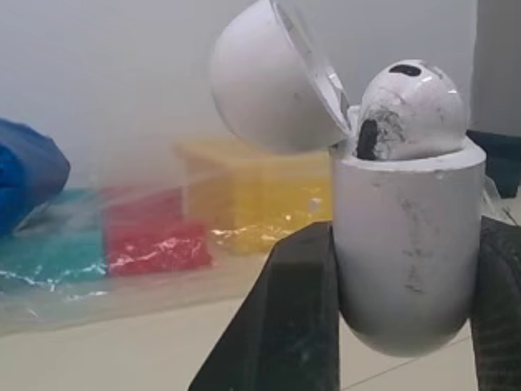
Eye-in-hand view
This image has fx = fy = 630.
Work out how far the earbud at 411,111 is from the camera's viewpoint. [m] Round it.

Approx. 0.08 m.

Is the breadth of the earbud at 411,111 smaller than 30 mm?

Yes.

